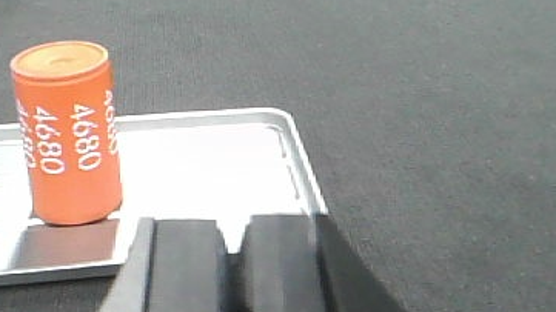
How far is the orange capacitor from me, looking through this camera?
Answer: 0.355 m
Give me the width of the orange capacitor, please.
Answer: 0.044 m
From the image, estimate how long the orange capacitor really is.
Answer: 0.092 m
